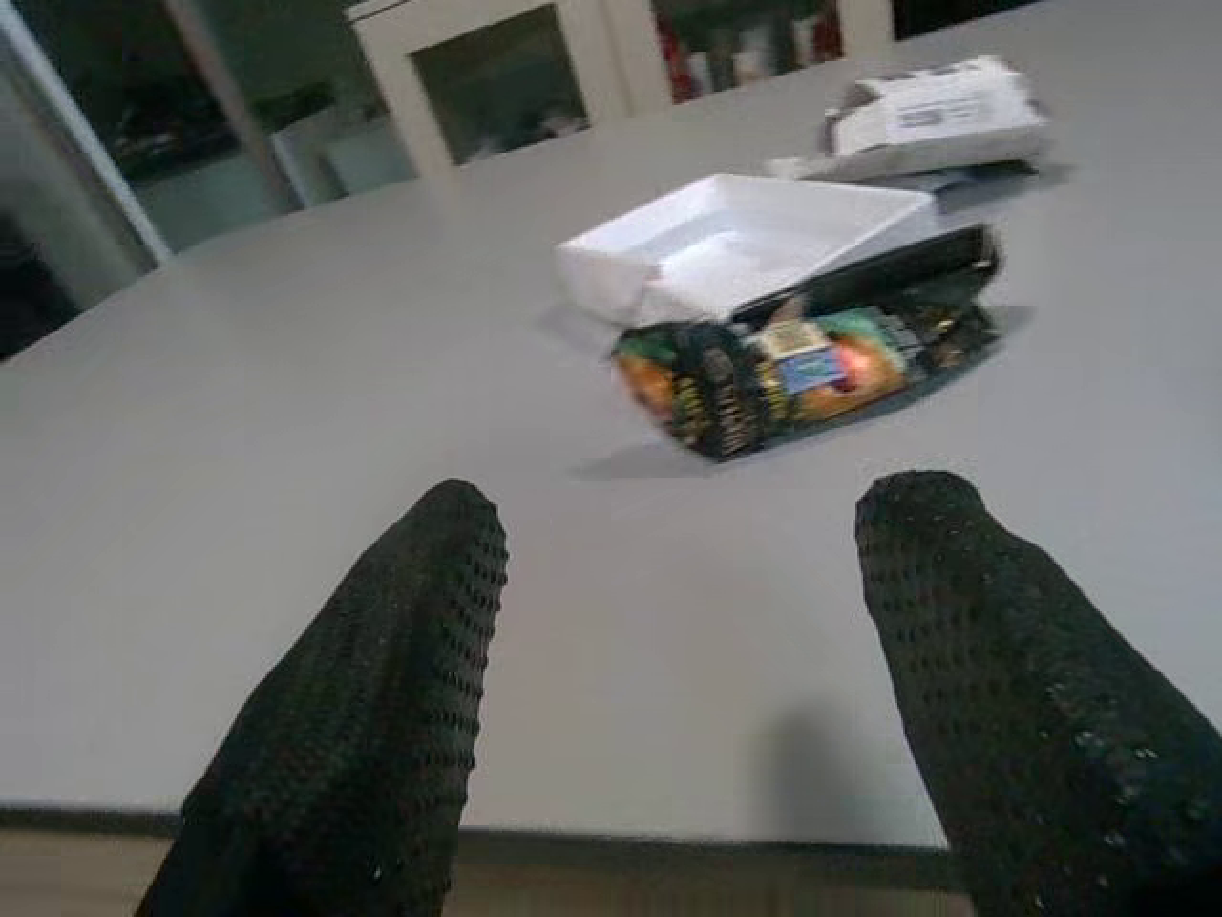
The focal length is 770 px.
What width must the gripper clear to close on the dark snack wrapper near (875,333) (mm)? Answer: Roughly 46 millimeters
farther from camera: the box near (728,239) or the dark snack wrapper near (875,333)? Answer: The box
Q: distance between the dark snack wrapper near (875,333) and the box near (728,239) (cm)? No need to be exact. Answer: Roughly 17 centimeters
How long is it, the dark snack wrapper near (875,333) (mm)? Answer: Roughly 109 millimeters
